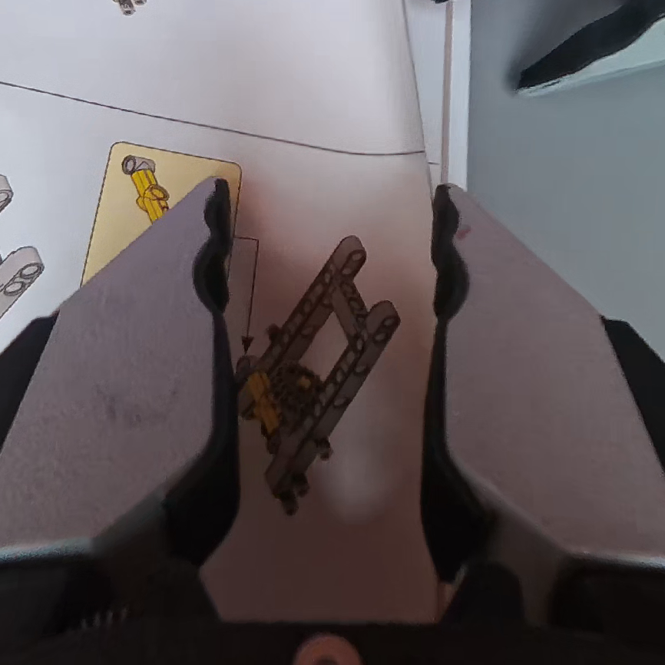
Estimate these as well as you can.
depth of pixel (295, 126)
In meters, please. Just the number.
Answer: 0.164
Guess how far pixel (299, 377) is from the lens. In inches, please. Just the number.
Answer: 6.0
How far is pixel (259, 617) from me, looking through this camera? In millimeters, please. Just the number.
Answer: 143
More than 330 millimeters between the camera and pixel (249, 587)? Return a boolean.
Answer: False
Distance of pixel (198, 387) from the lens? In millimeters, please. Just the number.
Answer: 83
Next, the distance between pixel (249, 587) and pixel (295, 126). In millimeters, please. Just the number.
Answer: 113
